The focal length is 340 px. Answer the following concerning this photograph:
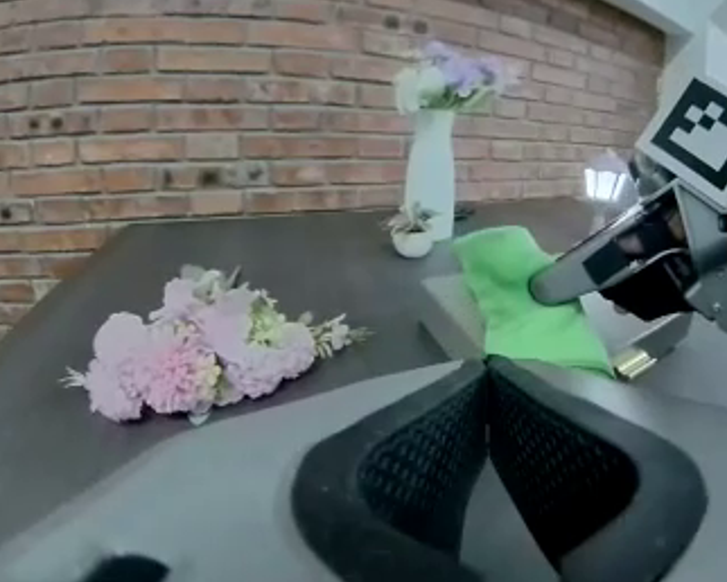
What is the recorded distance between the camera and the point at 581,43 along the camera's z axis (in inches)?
27.53

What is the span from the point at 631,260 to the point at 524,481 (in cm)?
16.0

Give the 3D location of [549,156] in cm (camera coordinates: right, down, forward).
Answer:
(54.4, -38.6, 85.3)

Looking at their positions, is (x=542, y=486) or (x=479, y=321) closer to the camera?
(x=542, y=486)

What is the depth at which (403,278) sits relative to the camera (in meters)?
0.48

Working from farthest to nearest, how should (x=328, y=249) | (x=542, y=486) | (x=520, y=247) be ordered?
(x=328, y=249), (x=520, y=247), (x=542, y=486)

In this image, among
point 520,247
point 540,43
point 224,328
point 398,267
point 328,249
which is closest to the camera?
point 520,247

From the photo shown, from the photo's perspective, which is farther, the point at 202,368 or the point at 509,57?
the point at 509,57

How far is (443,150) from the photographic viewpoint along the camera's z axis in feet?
1.81

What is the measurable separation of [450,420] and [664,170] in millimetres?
177

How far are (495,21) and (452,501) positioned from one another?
3.167ft

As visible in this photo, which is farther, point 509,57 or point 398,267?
point 509,57

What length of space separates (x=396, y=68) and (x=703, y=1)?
1.21 m

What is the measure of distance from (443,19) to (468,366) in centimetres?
85.2

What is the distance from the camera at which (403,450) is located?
8.2 cm

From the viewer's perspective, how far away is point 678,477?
46mm

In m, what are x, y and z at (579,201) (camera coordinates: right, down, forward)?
(0.636, -0.245, 0.859)

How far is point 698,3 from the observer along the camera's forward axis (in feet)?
1.72

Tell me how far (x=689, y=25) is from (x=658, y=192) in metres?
1.35

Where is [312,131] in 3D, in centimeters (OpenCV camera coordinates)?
(-12.5, -33.4, 70.6)

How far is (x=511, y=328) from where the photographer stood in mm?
249

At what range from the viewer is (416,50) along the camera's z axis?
0.66 meters

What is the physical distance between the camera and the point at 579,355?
21.7cm
